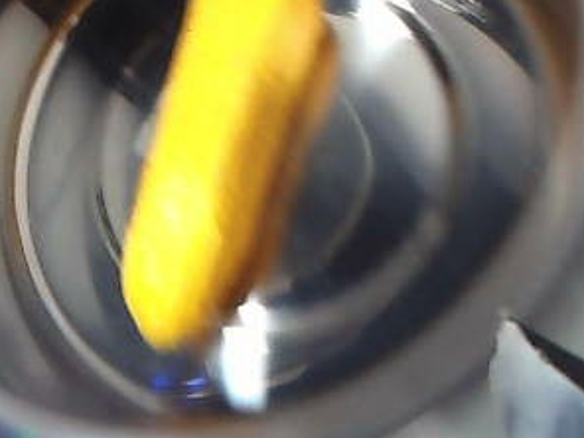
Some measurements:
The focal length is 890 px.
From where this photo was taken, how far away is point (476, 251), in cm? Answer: 30.8 centimeters
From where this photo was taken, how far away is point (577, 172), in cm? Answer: 19.4 centimeters
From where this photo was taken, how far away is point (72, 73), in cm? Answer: 33.5 centimeters
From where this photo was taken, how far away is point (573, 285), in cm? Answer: 20.5 centimeters
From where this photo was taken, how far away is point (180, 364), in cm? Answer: 31.1 centimeters
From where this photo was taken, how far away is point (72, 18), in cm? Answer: 33.3 centimeters
